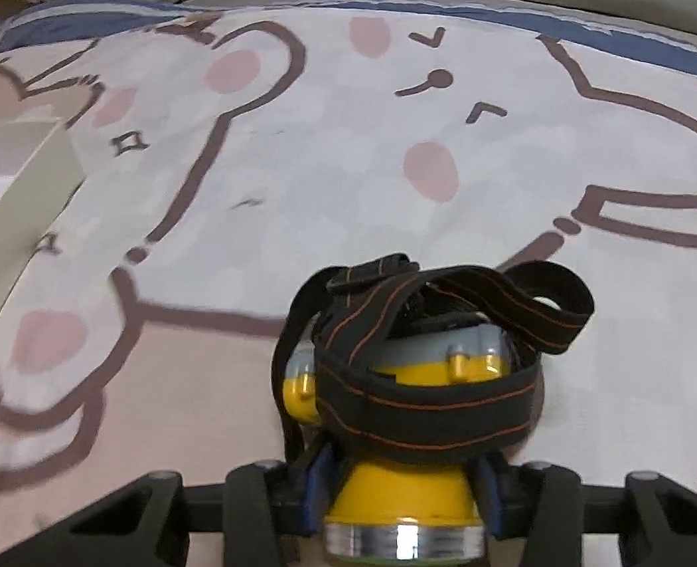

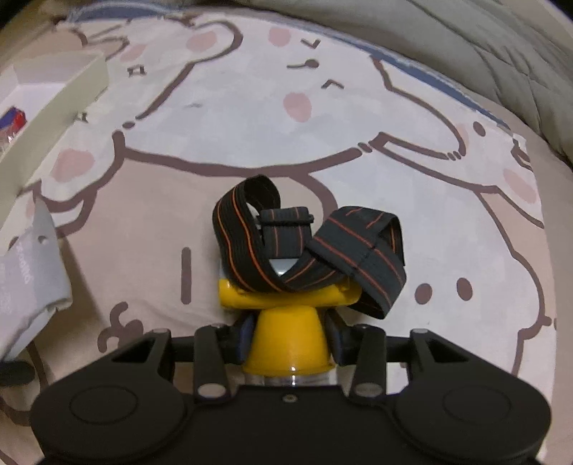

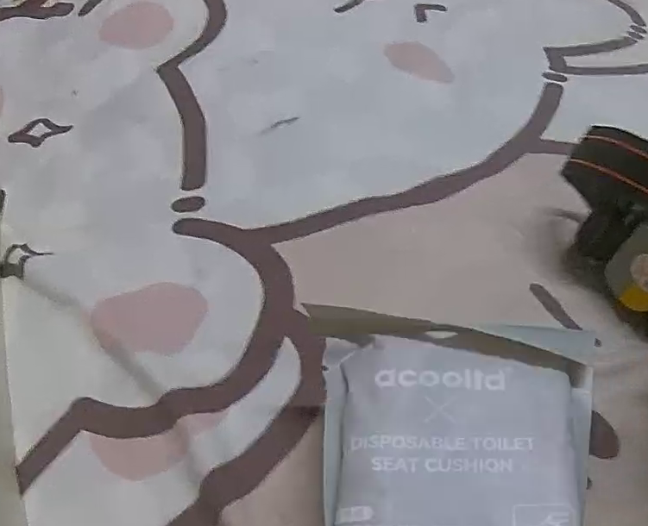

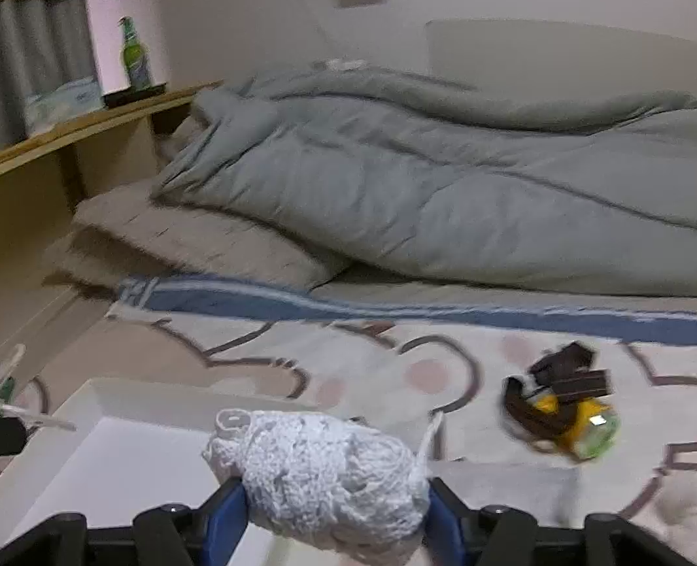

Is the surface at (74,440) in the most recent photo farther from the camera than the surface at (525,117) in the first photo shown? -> yes
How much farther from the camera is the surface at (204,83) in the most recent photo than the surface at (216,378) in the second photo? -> 114.0 cm
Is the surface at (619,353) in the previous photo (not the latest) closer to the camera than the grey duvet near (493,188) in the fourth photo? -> yes
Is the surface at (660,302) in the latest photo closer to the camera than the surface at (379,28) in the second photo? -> no
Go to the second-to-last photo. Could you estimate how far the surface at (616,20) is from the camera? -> around 42.3 cm
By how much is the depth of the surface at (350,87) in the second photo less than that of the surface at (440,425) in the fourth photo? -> 17.7 cm
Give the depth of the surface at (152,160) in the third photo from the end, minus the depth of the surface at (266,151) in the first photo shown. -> -10.1 cm
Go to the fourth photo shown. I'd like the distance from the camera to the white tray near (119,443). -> around 44.5 cm
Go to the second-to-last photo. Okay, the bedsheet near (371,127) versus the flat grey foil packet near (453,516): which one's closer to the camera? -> the flat grey foil packet
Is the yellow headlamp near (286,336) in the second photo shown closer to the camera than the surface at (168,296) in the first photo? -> yes
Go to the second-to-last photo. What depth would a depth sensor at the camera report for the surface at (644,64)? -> around 38.2 cm
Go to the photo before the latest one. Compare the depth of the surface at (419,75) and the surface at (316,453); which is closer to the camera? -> the surface at (316,453)
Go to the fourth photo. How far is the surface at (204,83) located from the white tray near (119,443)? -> around 104.5 cm
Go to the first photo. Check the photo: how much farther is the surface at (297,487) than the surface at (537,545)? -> around 3.7 cm
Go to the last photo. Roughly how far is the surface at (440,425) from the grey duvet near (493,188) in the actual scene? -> around 41.4 cm
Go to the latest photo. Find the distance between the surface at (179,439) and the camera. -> around 44.7 cm
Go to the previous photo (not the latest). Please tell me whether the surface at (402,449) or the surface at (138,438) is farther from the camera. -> the surface at (138,438)
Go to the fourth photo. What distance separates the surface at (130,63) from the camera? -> around 113.0 cm
